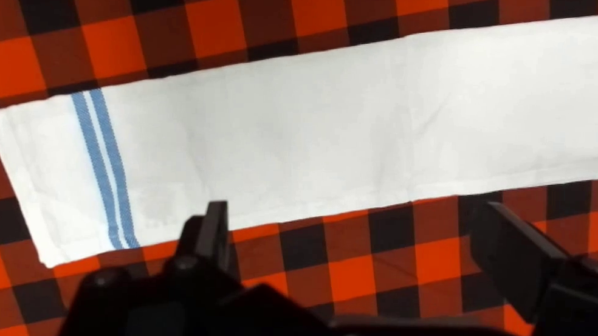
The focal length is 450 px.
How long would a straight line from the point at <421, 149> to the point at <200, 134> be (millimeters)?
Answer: Roughly 185 mm.
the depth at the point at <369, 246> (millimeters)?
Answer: Roughly 409 mm.
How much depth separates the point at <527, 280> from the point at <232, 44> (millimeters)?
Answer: Roughly 208 mm.
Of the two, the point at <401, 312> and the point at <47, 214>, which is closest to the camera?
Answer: The point at <47, 214>.
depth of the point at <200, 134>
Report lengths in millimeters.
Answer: Roughly 359 mm.
